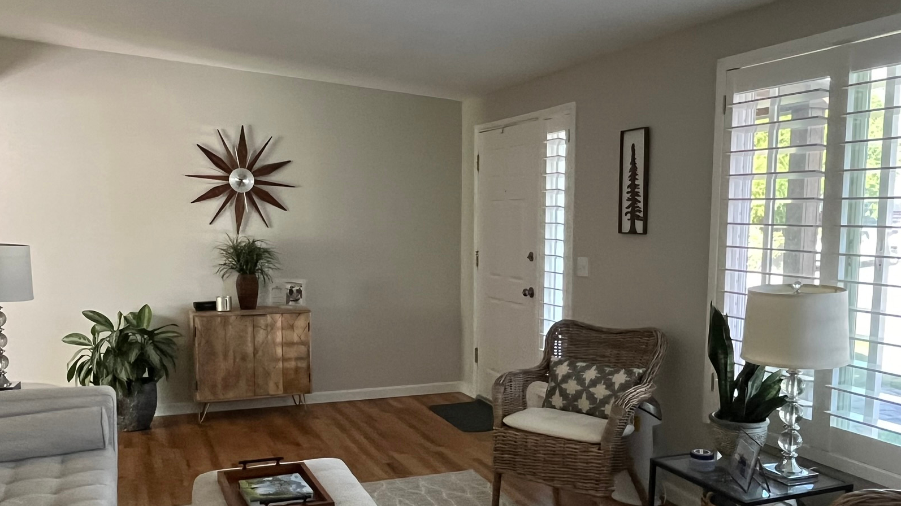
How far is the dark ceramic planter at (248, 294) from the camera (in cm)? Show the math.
Edges: (247, 274), (247, 310)
True size ≈ 24.6 cm
Size in the image = 310 − 274 = 36 px
Focal length ≈ 800 px
Depth = focal length × true size ÷ size in the image = 800 × 24.6 ÷ 36 = 546.7 cm
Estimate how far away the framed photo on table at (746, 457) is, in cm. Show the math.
Edges: (752, 435), (737, 483)
True size ≈ 18.0 cm
Size in the image = √((752 − 737)² + (483 − 435)²) = 50 px
Depth = focal length × true size ÷ size in the image = 800 × 18.0 ÷ 50 = 288.0 cm
